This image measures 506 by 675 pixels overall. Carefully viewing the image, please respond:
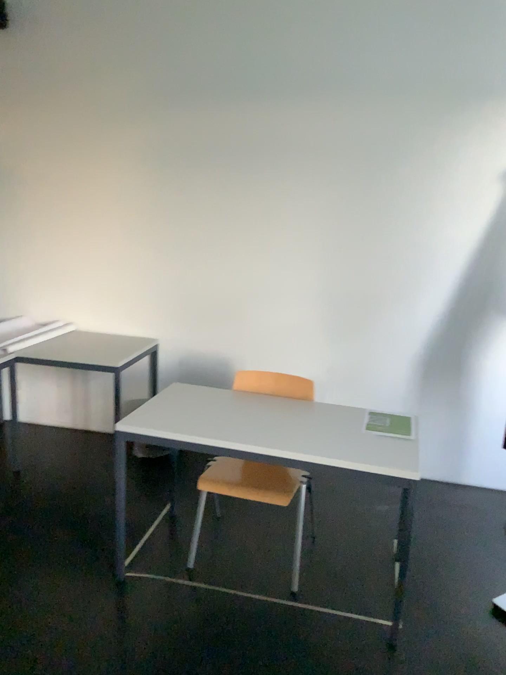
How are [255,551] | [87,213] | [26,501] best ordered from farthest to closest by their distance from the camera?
[87,213] → [26,501] → [255,551]

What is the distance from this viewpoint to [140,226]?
11.8 feet

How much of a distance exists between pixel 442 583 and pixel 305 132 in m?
2.46

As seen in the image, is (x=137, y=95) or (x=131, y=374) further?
(x=131, y=374)

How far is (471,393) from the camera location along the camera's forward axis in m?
3.32

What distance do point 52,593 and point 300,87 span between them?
286cm

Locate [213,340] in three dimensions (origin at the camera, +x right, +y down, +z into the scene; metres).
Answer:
(-0.25, 0.07, 3.64)

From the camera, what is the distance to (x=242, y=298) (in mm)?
3539

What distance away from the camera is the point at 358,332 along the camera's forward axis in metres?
3.42

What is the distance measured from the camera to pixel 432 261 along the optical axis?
10.6ft

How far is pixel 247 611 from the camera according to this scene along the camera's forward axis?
7.51ft

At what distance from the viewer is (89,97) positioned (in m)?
3.49

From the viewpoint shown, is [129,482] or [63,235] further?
[63,235]

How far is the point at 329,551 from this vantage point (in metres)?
2.71

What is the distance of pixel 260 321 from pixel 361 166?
110 cm

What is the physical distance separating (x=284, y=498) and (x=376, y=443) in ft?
1.51

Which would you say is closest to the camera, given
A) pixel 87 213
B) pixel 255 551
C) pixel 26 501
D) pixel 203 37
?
pixel 255 551

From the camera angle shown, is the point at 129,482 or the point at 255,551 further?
the point at 129,482

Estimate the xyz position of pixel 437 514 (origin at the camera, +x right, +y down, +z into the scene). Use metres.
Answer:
(1.03, 1.02, 3.11)

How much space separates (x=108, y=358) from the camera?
3.35 m

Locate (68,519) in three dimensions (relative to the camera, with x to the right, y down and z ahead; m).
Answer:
(-0.94, 0.97, 2.87)

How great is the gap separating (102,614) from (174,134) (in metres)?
2.61

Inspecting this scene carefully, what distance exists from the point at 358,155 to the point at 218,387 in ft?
5.45
